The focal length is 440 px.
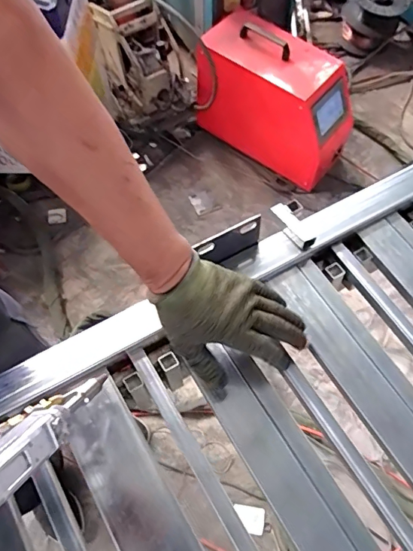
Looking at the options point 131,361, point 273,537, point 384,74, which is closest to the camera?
point 273,537

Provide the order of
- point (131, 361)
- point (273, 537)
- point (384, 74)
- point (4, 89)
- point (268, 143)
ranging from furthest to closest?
1. point (384, 74)
2. point (268, 143)
3. point (131, 361)
4. point (273, 537)
5. point (4, 89)

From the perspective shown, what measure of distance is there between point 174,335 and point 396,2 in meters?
2.193

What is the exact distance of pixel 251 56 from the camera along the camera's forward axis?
162.7 cm

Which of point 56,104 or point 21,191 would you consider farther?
point 21,191

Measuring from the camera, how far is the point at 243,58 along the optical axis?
162.8 cm

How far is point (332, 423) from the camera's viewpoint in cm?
51.7

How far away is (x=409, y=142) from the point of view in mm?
1915

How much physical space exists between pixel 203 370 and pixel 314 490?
0.187 metres

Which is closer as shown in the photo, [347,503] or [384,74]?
[347,503]

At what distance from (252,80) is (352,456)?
56.28 inches

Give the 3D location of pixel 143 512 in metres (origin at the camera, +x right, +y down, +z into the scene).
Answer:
(-0.072, 0.270, 0.473)

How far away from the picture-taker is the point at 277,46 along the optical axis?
1.618m

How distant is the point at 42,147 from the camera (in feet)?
1.226

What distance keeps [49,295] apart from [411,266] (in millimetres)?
1249

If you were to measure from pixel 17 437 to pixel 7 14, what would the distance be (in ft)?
1.031

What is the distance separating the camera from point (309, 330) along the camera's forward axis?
0.581m

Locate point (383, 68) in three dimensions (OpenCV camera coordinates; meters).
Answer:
(0.829, -0.941, 2.186)

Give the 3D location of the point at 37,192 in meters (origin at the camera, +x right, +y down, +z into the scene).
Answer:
(-0.633, -0.296, 1.755)

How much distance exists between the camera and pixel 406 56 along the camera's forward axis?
2.256 meters

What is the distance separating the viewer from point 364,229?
678 mm

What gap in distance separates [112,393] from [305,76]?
55.39 inches

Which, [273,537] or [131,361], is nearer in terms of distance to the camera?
[273,537]
